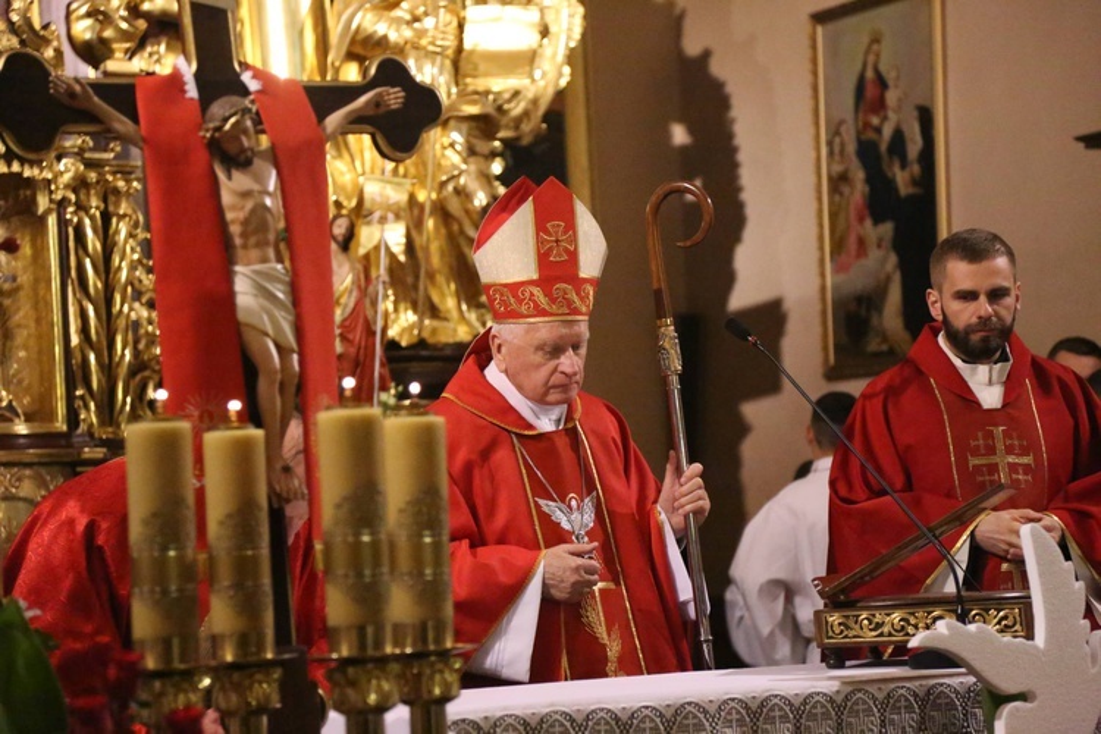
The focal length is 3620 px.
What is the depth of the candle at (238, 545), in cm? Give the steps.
Opposite edges: (233, 428), (242, 661)
Physical span ~ 26.5 cm
Apparent span = sqrt((242 - 233)**2 + (661 - 428)**2) = 233 px
Distance = focal length * physical span / apparent span = 3620 * 26.5 / 233 = 411.7 cm
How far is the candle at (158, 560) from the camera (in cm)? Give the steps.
Opposite edges: (158, 421), (166, 670)
Physical span ~ 27.7 cm
Apparent span = sqrt((166 - 158)**2 + (670 - 421)**2) = 249 px
Distance = focal length * physical span / apparent span = 3620 * 27.7 / 249 = 402.7 cm
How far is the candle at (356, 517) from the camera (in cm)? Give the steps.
Opposite edges: (347, 407), (359, 657)
Physical span ~ 27.8 cm
Apparent span = sqrt((359 - 347)**2 + (657 - 407)**2) = 250 px
Distance = focal length * physical span / apparent span = 3620 * 27.8 / 250 = 402.5 cm
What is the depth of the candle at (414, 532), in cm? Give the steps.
Opposite edges: (413, 413), (420, 652)
Physical span ~ 27.1 cm
Apparent span = sqrt((420 - 413)**2 + (652 - 413)**2) = 239 px
Distance = focal length * physical span / apparent span = 3620 * 27.1 / 239 = 410.5 cm
